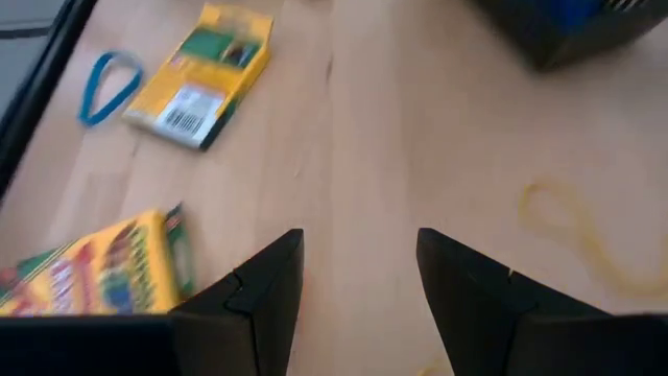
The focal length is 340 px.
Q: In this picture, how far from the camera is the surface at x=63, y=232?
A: ~22 cm.
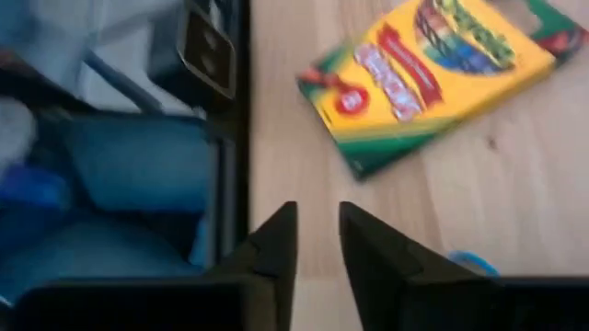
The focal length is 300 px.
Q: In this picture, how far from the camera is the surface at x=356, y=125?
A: ~15 cm.
